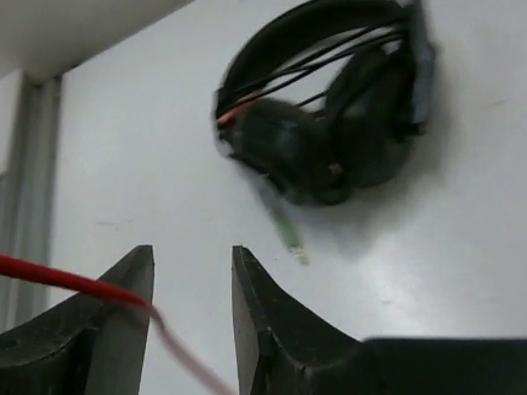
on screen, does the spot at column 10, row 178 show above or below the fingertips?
Above.
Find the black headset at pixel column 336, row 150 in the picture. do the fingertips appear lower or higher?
Lower.
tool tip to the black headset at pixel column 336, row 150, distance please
Approximately 6.4in.
